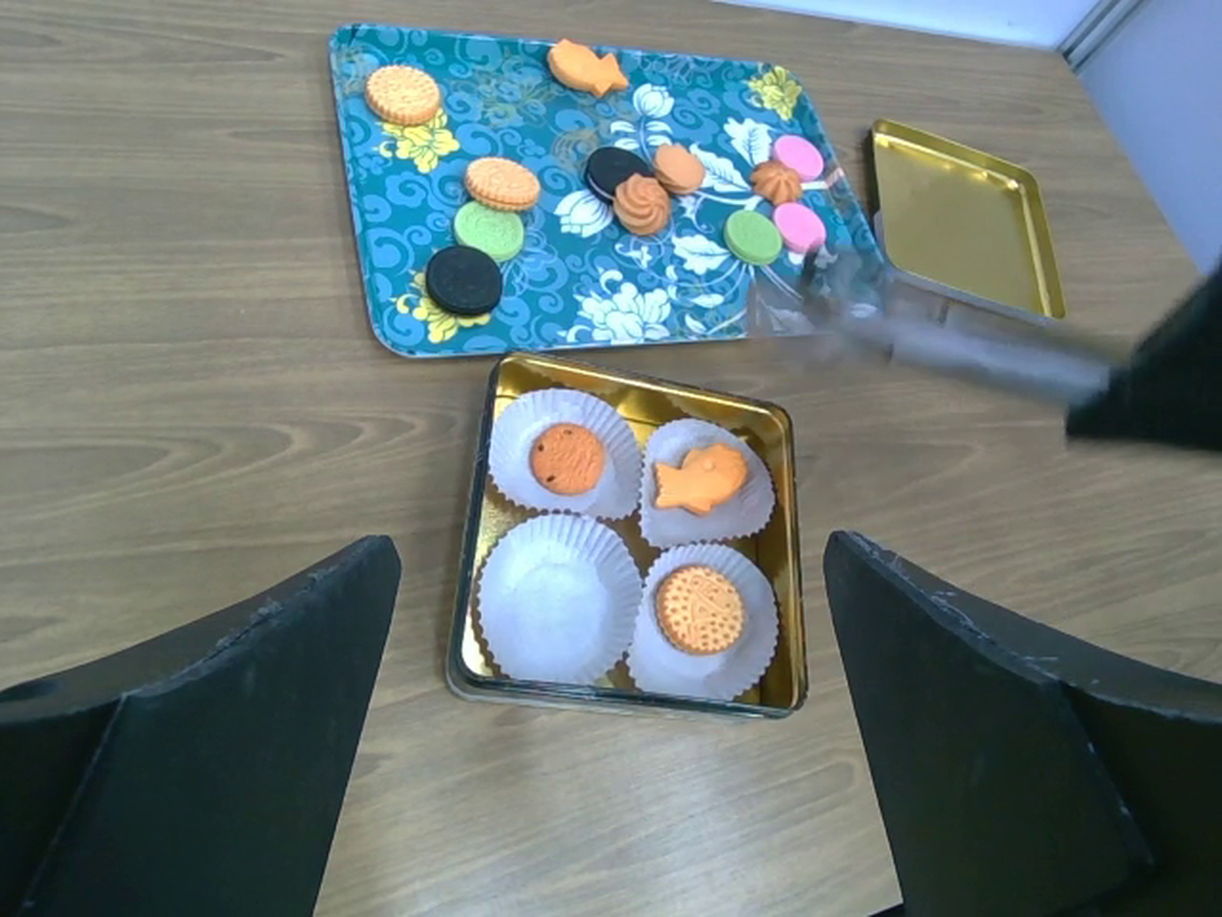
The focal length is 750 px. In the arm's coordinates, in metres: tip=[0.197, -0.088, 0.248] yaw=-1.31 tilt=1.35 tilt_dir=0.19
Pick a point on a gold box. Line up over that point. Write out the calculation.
Gold box: at (652, 402)
Going straight down, the gripper lands at: (473, 715)
Error right in the picture ≈ 0.085 m
Error up in the picture ≈ 0.173 m
Picture right, in the arm's axes = (cos(yaw), sin(yaw)) = (cos(-1.31), sin(-1.31)) = (0.258, -0.966)
Picture up, in the arm's axes = (-sin(yaw), cos(yaw)) = (0.966, 0.258)
Move = error right × picture right + error up × picture up = 0.085 × (0.258, -0.966) + 0.173 × (0.966, 0.258) = (0.189, -0.037) m
Goal = tip + move = (0.197, -0.088) + (0.189, -0.037) = (0.386, -0.125) m
Length of the move = √(0.189² + (-0.037)²) = 0.193 m
Lined up before the move (within 0.02 m)? 0.193 ≥ 0.02, so no
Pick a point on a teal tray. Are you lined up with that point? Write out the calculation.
Teal tray: at (587, 285)
Going straight down, the gripper lands at: (473, 715)
Error right in the picture ≈ 0.050 m
Error up in the picture ≈ 0.266 m
Picture right, in the arm's axes = (cos(yaw), sin(yaw)) = (cos(-1.31), sin(-1.31)) = (0.258, -0.966)
Picture up, in the arm's axes = (-sin(yaw), cos(yaw)) = (0.966, 0.258)
Move = error right × picture right + error up × picture up = 0.050 × (0.258, -0.966) + 0.266 × (0.966, 0.258) = (0.270, 0.020) m
Goal = tip + move = (0.197, -0.088) + (0.270, 0.020) = (0.467, -0.068) m
Length of the move = √(0.270² + 0.020²) = 0.271 m
Lined up (within 0.02 m)? 0.271 ≥ 0.02, so no
